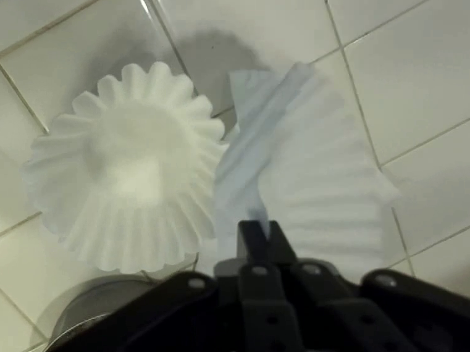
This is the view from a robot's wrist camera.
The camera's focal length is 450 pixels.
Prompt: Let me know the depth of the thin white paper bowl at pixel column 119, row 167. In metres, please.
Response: 0.359 metres.

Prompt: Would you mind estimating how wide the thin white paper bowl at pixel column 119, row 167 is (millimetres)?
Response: 143 millimetres.

